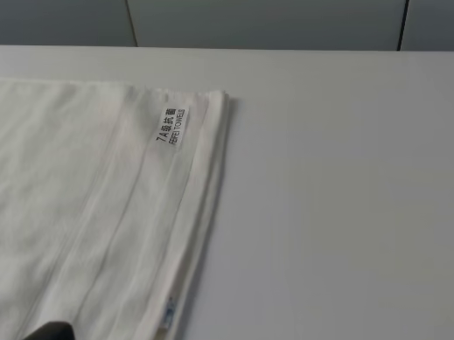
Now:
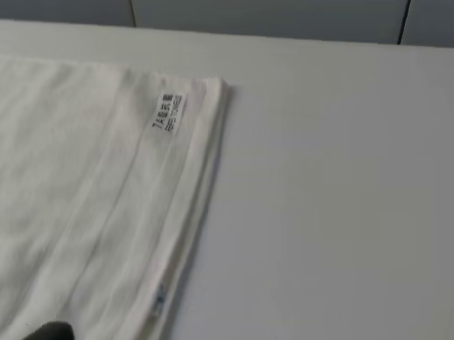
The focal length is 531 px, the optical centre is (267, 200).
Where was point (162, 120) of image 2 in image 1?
[165, 133]
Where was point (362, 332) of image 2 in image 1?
[378, 335]
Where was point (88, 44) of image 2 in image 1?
[91, 64]
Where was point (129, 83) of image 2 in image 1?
[132, 99]
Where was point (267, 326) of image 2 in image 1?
[280, 333]
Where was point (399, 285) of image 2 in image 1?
[413, 286]
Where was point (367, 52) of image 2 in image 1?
[368, 58]
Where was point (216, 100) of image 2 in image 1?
[219, 112]
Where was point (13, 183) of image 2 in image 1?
[20, 202]
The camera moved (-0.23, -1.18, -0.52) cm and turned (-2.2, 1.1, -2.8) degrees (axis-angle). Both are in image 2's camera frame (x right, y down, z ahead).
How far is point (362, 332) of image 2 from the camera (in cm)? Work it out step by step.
Match in image 1: (378, 335)
Lens distortion: small
Without the rotation = (378, 335) rotated by (2.2, -1.1, 2.8) degrees = (360, 318)
Disparity in y = 318 - 332 = -14 px
Pixels from centre = 318 - 200 = 118 px
Depth = (focal length * move down - pixels from centre * move ahead) / disparity = (531 * (-1.18) - 118 * (-0.52)) / (-14) = (-626.58 - (-61.36)) / (-14) = -565.22 / (-14) = 40.4 cm
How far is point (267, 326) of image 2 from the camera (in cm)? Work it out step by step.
Match in image 1: (280, 333)
Lens distortion: small
Without the rotation = (280, 333) rotated by (2.2, -1.1, 2.8) degrees = (264, 312)
Disparity in y = 312 - 326 = -14 px
Pixels from centre = 312 - 200 = 112 px
Depth = (focal length * move down - pixels from centre * move ahead) / disparity = (531 * (-1.18) - 112 * (-0.52)) / (-14) = (-626.58 - (-58.24)) / (-14) = -568.34 / (-14) = 40.6 cm
